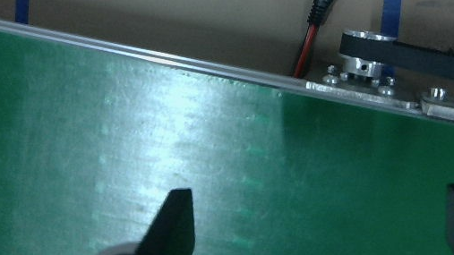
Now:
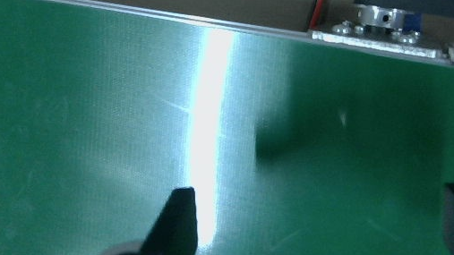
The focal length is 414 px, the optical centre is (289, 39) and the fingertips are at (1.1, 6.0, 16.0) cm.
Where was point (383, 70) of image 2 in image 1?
[365, 118]
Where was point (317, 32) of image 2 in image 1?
[311, 83]
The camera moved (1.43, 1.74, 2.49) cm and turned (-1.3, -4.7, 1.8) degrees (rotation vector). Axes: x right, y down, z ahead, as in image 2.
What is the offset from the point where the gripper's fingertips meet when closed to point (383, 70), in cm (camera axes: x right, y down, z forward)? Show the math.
Same point in image 1: (365, 118)
Lens distortion: small
With the camera's turn undone = (365, 118) rotated by (1.3, 4.7, -1.8) degrees = (403, 107)
Disparity in y = 107 - 70 = 37 px
Pixels from centre = 107 - 39 = 68 px
Depth = (focal length * move down - pixels from centre * move ahead) / disparity = (414 * 1.74 - 68 * 2.49) / 37 = (720.36 - 169.32) / 37 = 551.04 / 37 = 14.9 cm
Right of the camera = (x - centre x) * depth / focal length = (383 - 289) * 14.9 / 414 = 3.4 cm
Down from the camera = (y - centre y) * depth / focal length = (70 - 39) * 14.9 / 414 = 1.1 cm
From the fingertips = (right, down, depth) - fingertips = (3.4, 1.1, 14.9) - (1.1, 6.0, 16.0) = (2.3, -4.9, -1.1) cm
Would closing now pinch that exact spot? no
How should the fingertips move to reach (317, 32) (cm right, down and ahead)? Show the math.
Same point in image 1: (311, 83)
Lens distortion: small
With the camera's turn undone = (311, 83) rotated by (1.3, 4.7, -1.8) degrees = (346, 73)
Disparity in y = 73 - 32 = 41 px
Pixels from centre = 73 - 39 = 34 px
Depth = (focal length * move down - pixels from centre * move ahead) / disparity = (414 * 1.74 - 34 * 2.49) / 41 = (720.36 - 84.66) / 41 = 635.7 / 41 = 15.5 cm
Right of the camera = (x - centre x) * depth / focal length = (317 - 289) * 15.5 / 414 = 1.0 cm
Down from the camera = (y - centre y) * depth / focal length = (32 - 39) * 15.5 / 414 = -0.3 cm
From the fingertips = (right, down, depth) - fingertips = (1.0, -0.3, 15.5) - (1.1, 6.0, 16.0) = (-0.1, -6.3, -0.5) cm
Would closing now pinch that exact spot? no
